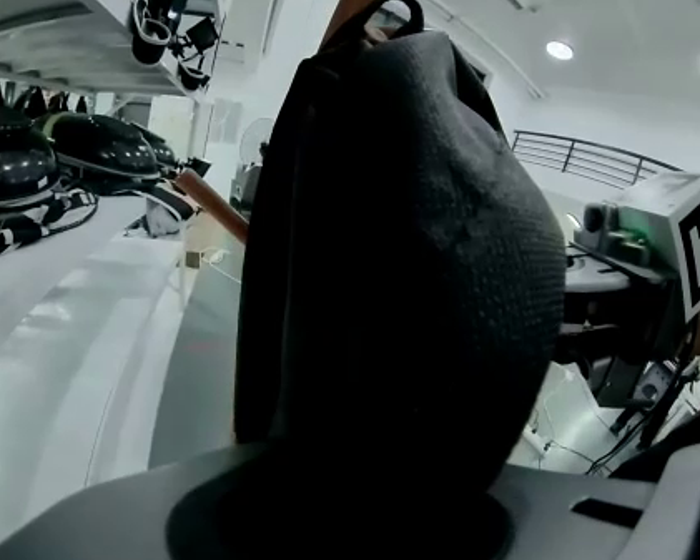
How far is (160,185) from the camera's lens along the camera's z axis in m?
0.658

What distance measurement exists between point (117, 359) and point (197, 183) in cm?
69.4

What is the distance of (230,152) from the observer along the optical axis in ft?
12.165

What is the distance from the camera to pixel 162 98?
9.190ft

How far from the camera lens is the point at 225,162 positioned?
12.270 ft

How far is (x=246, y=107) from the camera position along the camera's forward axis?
11.606ft

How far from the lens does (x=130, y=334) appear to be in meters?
0.607

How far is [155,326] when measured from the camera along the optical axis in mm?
1147

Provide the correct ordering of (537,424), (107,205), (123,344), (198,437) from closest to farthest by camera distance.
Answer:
(107,205), (123,344), (198,437), (537,424)

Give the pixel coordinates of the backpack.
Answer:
(403, 278)

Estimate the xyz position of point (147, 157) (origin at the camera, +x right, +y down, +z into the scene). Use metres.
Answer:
(-0.637, -0.415, 0.627)

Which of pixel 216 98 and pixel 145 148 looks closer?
pixel 145 148

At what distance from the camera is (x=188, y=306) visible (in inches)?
54.86

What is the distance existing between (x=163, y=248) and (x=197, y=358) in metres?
0.630

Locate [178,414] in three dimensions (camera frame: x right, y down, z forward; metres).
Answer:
(-0.656, 0.510, 0.754)

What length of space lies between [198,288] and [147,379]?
0.873 meters

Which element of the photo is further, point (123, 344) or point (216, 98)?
point (216, 98)

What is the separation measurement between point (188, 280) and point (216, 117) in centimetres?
330.8
